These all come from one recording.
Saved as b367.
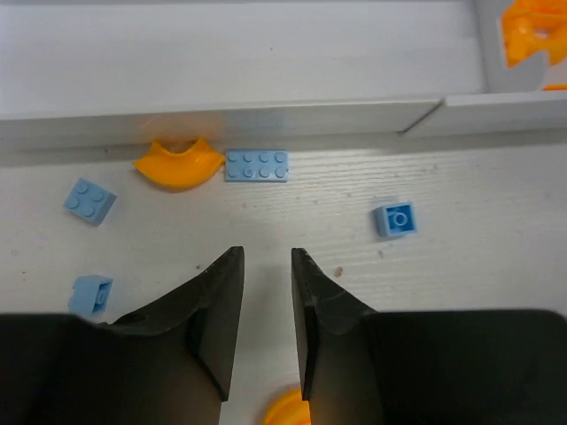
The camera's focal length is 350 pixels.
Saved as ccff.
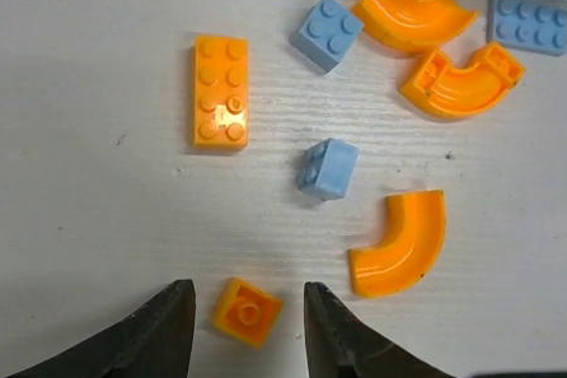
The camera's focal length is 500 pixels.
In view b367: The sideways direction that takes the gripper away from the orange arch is right.
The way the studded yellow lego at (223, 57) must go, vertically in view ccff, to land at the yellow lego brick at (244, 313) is down.
